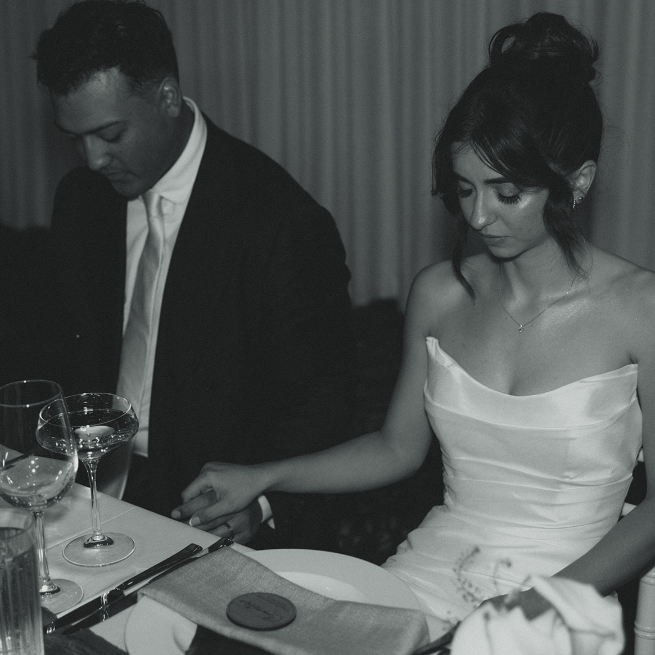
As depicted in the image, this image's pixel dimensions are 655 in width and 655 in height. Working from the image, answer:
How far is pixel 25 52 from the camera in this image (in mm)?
6905

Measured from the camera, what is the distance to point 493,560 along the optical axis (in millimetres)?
1882

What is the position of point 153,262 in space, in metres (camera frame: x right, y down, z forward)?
(-0.43, -0.16, 2.53)

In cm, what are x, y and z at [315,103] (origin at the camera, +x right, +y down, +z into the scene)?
(-7, -124, 570)

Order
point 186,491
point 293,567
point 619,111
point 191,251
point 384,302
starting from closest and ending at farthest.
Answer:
point 293,567
point 186,491
point 191,251
point 619,111
point 384,302

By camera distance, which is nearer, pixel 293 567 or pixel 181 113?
pixel 293 567

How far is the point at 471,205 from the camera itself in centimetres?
180

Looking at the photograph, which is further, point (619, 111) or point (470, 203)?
point (619, 111)

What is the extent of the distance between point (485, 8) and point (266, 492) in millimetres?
3651

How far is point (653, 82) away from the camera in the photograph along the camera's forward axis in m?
4.55

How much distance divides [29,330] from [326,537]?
100cm

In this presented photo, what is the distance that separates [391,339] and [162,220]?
2.93 meters

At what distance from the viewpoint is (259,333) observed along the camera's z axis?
8.00ft

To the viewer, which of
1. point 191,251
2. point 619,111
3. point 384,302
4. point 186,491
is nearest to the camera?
point 186,491

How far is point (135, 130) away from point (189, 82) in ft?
13.0

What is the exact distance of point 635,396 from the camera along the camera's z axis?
187cm

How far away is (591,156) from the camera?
1818 mm

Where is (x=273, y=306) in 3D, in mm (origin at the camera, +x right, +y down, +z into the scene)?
(-126, -48, 2389)

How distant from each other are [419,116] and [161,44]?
3.08 meters

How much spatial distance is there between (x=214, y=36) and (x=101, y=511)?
483cm

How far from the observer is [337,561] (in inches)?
54.0

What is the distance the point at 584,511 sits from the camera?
1894mm

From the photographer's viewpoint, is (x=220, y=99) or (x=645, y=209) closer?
(x=645, y=209)
